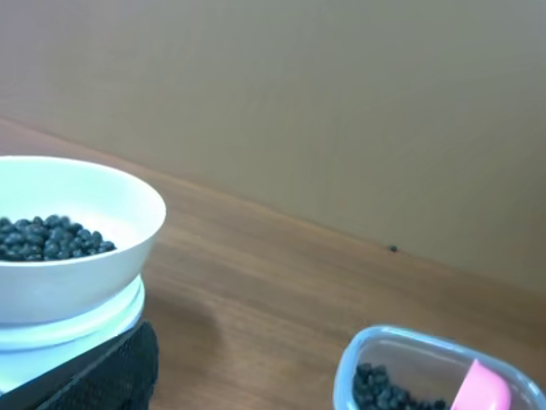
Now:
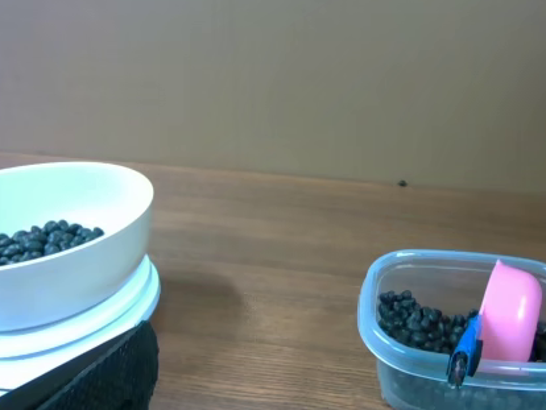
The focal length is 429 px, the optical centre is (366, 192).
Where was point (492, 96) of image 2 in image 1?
[495, 188]
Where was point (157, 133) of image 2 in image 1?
[171, 144]
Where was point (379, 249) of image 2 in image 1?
[360, 312]
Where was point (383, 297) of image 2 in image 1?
[360, 368]
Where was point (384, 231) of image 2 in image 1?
[368, 294]
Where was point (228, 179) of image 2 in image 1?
[228, 205]
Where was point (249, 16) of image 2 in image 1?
[290, 61]
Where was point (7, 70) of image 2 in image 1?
[45, 51]
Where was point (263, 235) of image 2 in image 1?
[251, 271]
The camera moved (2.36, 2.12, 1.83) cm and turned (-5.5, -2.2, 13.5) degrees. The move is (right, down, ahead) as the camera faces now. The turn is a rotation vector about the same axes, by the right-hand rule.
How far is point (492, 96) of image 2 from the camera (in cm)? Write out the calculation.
In image 1: (495, 188)
Lens distortion: small
With the camera's turn undone = (495, 188) rotated by (5.5, 2.2, -13.5) degrees = (505, 114)
Parallax in y = 114 - 96 = 18 px
Pixels from centre = 114 - 192 = -78 px
Depth = (focal length · move down - pixels from centre · move ahead) / parallax = (429 · 2.12 - (-78) · 1.83) / 18 = (909.48 - (-142.74)) / 18 = 1052.22 / 18 = 58.5 cm
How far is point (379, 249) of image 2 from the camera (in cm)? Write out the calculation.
In image 1: (360, 312)
Lens distortion: small
With the camera's turn undone = (360, 312) rotated by (5.5, 2.2, -13.5) degrees = (399, 265)
Parallax in x = 399 - 379 = 20 px
Pixels from centre = 399 - 366 = 33 px
Depth = (focal length · move right - pixels from centre · move ahead) / parallax = (429 · 2.36 - 33 · 1.83) / 20 = (1012.44 - 60.39) / 20 = 952.05 / 20 = 47.6 cm
